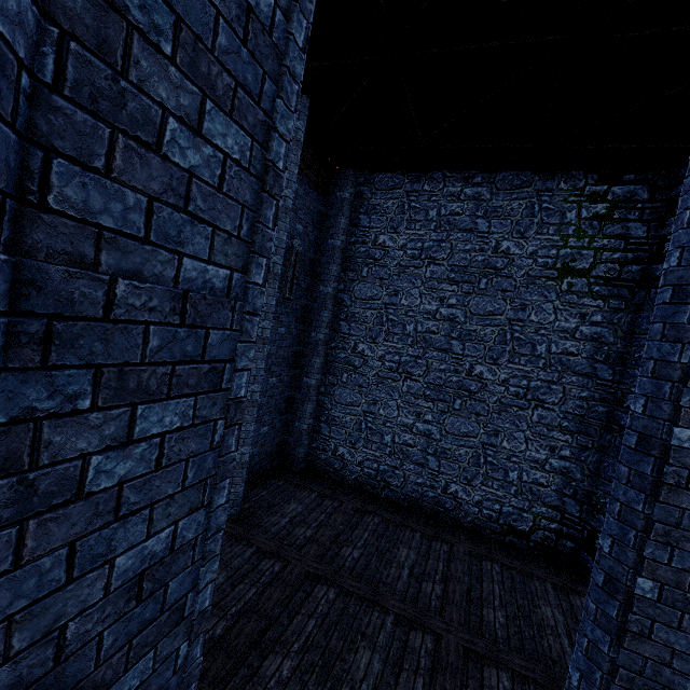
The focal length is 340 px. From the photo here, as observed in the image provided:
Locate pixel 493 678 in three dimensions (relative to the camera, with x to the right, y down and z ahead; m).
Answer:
(2.31, 5.19, 5.37)

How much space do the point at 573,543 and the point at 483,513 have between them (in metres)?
2.12

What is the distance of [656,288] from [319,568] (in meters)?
9.63

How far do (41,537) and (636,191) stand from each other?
1176 cm

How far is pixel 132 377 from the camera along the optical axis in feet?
5.07

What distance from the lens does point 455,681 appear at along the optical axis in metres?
5.17

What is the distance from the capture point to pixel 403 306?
10.4 meters

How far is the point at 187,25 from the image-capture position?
4.84 ft

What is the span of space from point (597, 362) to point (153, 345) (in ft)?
33.1

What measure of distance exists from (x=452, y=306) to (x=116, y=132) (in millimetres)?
9492

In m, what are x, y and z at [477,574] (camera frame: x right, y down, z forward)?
(2.98, 5.18, 7.80)

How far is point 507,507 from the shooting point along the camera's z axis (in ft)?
30.7

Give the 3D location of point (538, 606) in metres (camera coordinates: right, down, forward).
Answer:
(4.00, 5.40, 7.13)

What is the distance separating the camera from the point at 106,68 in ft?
4.04

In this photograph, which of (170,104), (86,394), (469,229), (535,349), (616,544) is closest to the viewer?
(86,394)

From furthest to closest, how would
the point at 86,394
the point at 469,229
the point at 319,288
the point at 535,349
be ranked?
the point at 319,288 > the point at 469,229 > the point at 535,349 > the point at 86,394

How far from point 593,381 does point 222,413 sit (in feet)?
31.4

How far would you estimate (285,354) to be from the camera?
34.6ft

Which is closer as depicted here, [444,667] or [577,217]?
[444,667]

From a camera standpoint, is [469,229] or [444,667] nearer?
[444,667]

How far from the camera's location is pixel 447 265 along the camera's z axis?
32.8 feet

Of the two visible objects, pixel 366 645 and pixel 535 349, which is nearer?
pixel 366 645

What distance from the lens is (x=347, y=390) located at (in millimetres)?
11062
